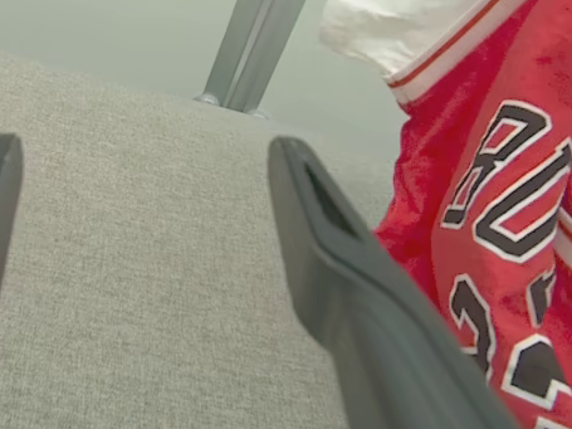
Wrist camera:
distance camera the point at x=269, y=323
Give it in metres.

approx. 0.313 m

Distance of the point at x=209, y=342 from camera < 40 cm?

yes

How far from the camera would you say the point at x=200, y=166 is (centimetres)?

approx. 39.9 cm

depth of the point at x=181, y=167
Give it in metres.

approx. 0.390 m

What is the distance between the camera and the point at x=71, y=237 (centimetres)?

approx. 29.8 cm

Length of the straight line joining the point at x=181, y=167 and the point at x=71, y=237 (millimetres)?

approx. 109 mm

